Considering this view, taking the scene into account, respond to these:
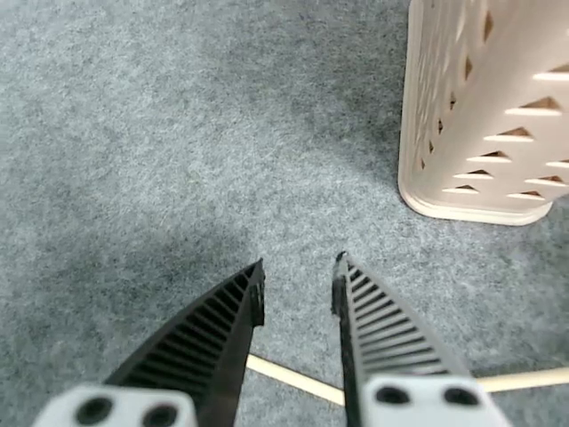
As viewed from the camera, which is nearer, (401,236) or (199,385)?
(199,385)

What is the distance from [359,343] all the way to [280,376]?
0.325 feet

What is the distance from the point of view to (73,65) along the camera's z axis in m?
0.246

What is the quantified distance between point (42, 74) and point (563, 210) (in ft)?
0.974

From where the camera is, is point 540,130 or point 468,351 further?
point 468,351

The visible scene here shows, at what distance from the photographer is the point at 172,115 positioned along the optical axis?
0.749ft

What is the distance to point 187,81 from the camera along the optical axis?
234 millimetres

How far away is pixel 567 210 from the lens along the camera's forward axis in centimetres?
18.8

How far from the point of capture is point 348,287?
0.363 ft

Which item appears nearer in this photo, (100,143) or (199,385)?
(199,385)

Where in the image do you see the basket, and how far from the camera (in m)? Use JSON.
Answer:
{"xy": [480, 115], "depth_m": 0.116}

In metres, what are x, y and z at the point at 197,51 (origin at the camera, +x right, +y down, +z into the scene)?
(-0.051, -0.096, 0.241)

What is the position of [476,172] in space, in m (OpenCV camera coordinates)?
(0.072, -0.015, 0.150)

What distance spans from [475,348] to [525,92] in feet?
0.379

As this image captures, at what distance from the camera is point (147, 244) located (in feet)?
0.674

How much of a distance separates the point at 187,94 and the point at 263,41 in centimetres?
5.5

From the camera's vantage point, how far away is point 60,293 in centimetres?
20.3

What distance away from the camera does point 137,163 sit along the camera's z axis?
0.725 ft
